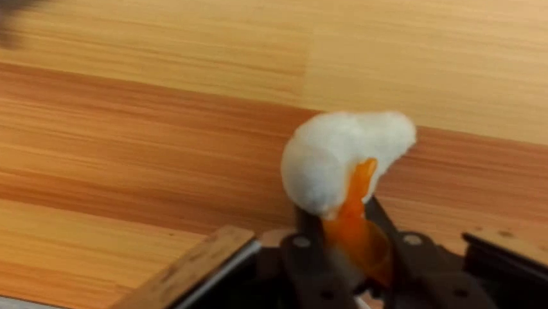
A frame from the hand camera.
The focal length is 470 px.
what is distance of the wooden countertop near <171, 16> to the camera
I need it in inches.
Somewhere near 7.5 inches.
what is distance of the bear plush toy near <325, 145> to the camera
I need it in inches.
Somewhere near 6.0 inches.
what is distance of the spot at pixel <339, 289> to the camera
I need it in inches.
Somewhere near 3.9 inches.
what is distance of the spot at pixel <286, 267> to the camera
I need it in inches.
Somewhere near 4.5 inches.
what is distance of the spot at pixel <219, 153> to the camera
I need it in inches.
Somewhere near 8.0 inches.
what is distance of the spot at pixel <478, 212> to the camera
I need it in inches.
Somewhere near 7.8 inches.
